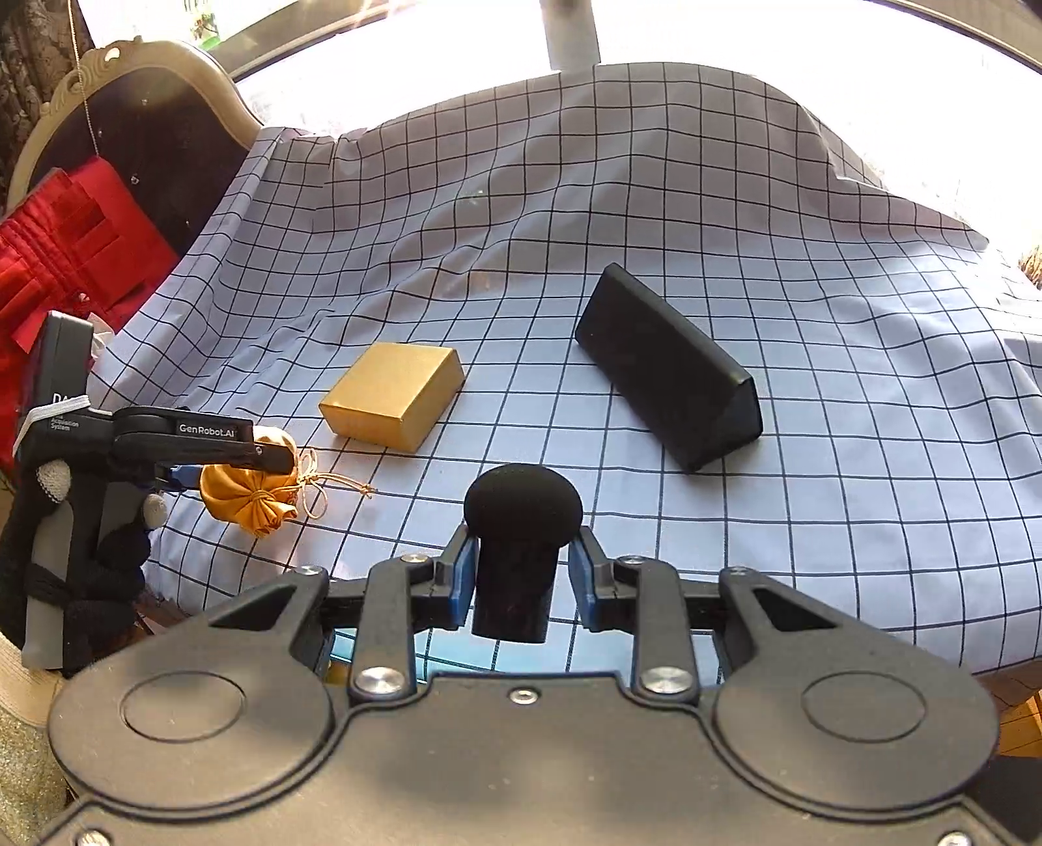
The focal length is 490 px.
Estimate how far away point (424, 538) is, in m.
0.310
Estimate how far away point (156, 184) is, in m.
0.548
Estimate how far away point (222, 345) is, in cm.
56.3
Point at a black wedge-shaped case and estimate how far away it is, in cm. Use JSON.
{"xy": [667, 374], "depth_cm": 31.6}
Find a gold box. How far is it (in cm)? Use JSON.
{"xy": [394, 394], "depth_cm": 36.0}
